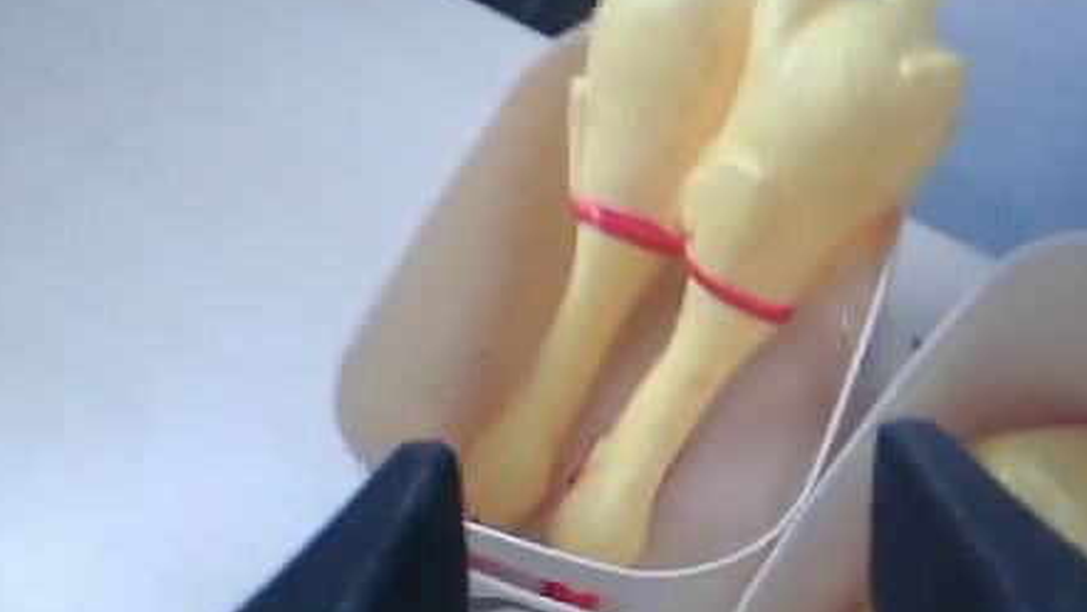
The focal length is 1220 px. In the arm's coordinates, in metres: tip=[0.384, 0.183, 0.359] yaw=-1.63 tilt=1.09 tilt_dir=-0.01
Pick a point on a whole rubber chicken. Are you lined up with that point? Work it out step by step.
Whole rubber chicken: pixel (667, 33)
Going straight down, the gripper lands: below the image
Offset right in the image ≈ -0.012 m
Offset up in the image ≈ 0.303 m
Image right, in the arm's axes = (cos(yaw), sin(yaw)) = (cos(-1.63), sin(-1.63)) = (-0.059, -0.998)
Image up, in the arm's axes = (-sin(yaw), cos(yaw)) = (0.998, -0.059)
Move = offset right × image right + offset up × image up = -0.012 × (-0.059, -0.998) + 0.303 × (0.998, -0.059) = (0.303, -0.006) m
Target = tip + move = (0.384, 0.183) + (0.303, -0.006) = (0.687, 0.177) m
Distance to move = √(0.303² + (-0.006)²) = 0.303 m
Lined up (within 0.02 m)? 0.303 ≥ 0.02, so no
